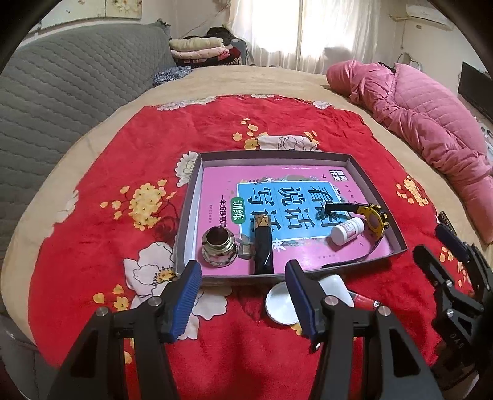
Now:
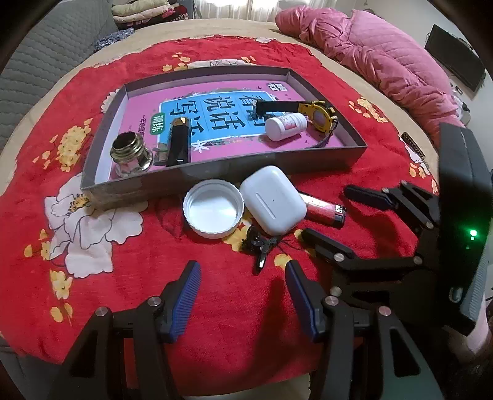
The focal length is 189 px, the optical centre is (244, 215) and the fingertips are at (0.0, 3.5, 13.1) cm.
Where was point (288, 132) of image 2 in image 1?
[349, 238]
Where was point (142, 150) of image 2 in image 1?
[232, 248]
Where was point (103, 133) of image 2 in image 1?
[187, 212]
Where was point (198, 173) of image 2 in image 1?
[280, 278]
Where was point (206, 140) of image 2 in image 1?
[283, 239]
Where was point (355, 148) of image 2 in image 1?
[399, 253]
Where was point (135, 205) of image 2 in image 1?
[221, 289]
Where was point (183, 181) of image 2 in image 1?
[268, 283]
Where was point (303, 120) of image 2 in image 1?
[361, 225]
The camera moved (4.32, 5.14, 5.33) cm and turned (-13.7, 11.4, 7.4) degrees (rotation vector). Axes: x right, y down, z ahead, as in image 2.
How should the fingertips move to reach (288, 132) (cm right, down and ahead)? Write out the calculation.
In image 1: (349, 238)
Lens distortion: too large to triangulate
Depth ≈ 18.7 cm
Right of the camera ≈ 4.8 cm
Down from the camera ≈ -9.0 cm
From the fingertips = (right, down, depth) - fingertips = (4.8, -9.0, 18.7) - (0.0, 3.5, 13.1) = (4.8, -12.5, 5.6) cm
Between the fingers? no
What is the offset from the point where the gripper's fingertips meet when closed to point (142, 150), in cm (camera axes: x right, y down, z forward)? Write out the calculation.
In image 1: (232, 248)
Lens distortion: too large to triangulate
Depth ≈ 15.2 cm
Right of the camera ≈ -9.6 cm
Down from the camera ≈ -6.0 cm
From the fingertips = (right, down, depth) - fingertips = (-9.6, -6.0, 15.2) - (0.0, 3.5, 13.1) = (-9.6, -9.5, 2.1) cm
Between the fingers? no
